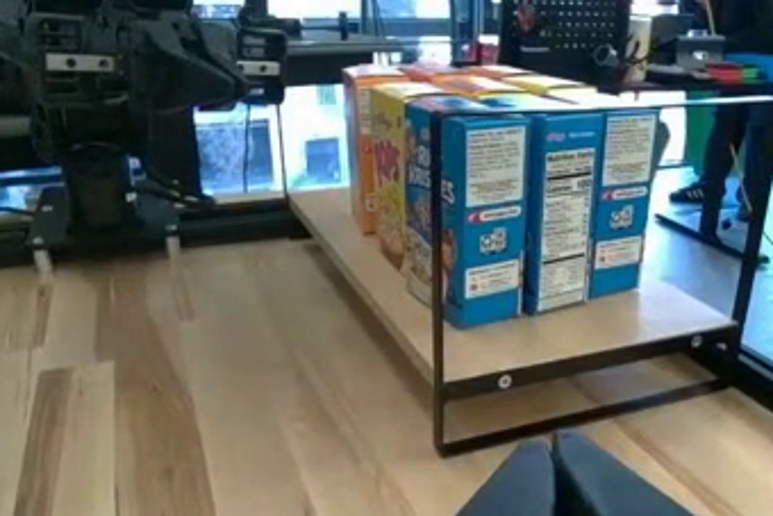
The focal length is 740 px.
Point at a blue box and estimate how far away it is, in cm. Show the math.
Position in the image: (624, 182)
Edges: (612, 292), (632, 111)
Size in the image = √((632 − 612)² + (292 − 111)²) = 182 px
Actual size ≈ 11.6 cm
Distance from the camera = focal length × actual size ÷ size in the image = 740 × 11.6 ÷ 182 = 47.2 cm
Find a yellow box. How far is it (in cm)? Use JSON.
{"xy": [392, 94], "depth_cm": 47.5}
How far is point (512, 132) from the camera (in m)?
0.402
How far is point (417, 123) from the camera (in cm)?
42.8
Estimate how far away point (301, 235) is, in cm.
73.9
